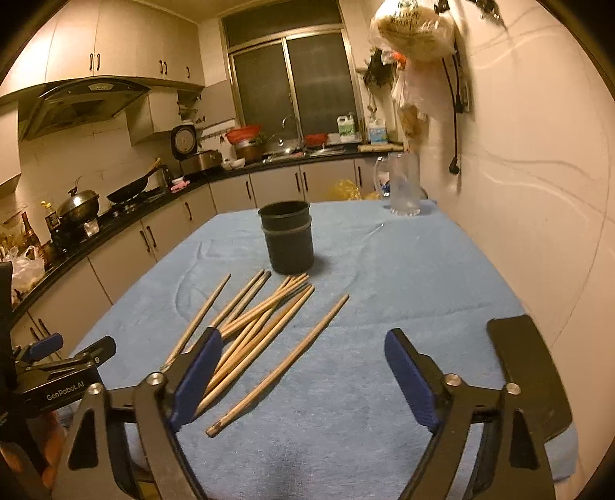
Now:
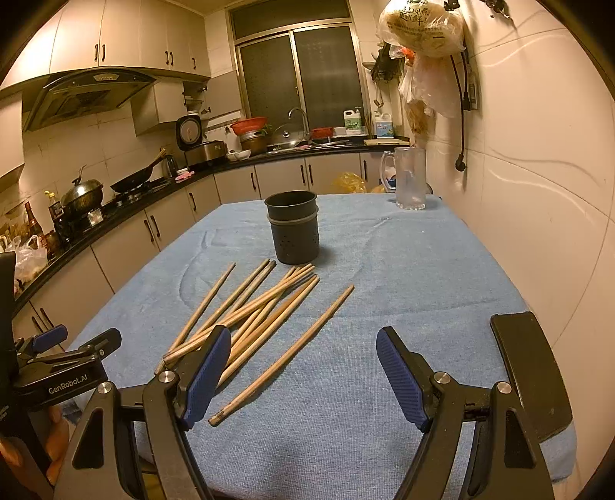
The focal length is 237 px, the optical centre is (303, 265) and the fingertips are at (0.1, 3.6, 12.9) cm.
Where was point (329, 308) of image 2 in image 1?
[324, 317]
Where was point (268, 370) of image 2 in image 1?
[263, 381]
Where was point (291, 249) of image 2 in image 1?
[285, 259]
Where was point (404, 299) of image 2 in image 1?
[399, 306]
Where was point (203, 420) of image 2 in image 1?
[200, 431]
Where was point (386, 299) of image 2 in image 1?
[381, 307]
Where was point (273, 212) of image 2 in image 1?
[266, 222]
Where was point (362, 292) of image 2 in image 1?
[357, 300]
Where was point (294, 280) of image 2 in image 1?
[289, 290]
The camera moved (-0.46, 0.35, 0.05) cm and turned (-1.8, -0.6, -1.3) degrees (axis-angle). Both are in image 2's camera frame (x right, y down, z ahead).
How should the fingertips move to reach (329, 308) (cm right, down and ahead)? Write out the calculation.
In image 1: (324, 317)
Lens distortion: small
Without the rotation = (324, 317) rotated by (1.8, 0.6, 1.3) degrees = (325, 310)
Disparity in x = 325 - 329 = -4 px, too small to triangulate
Depth ≈ 27.3 cm
Right of the camera = (x - centre x) × depth / focal length = (329 - 303) × 27.3 / 237 = 3.0 cm
Down from the camera = (y - centre y) × depth / focal length = (308 - 265) × 27.3 / 237 = 5.0 cm
From the fingertips = (right, down, depth) - fingertips = (3.0, 5.0, 27.3) - (0.1, 3.6, 12.9) = (2.9, 1.4, 14.4) cm
Between the fingers? no
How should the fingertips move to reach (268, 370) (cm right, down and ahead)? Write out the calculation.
In image 1: (263, 381)
Lens distortion: small
Without the rotation = (263, 381) rotated by (1.8, 0.6, 1.3) degrees = (264, 371)
Disparity in x = 264 - 268 = -4 px, too small to triangulate
Depth ≈ 20.6 cm
Right of the camera ≈ -3.3 cm
Down from the camera ≈ 9.8 cm
From the fingertips = (right, down, depth) - fingertips = (-3.3, 9.8, 20.6) - (0.1, 3.6, 12.9) = (-3.4, 6.2, 7.7) cm
Between the fingers? no
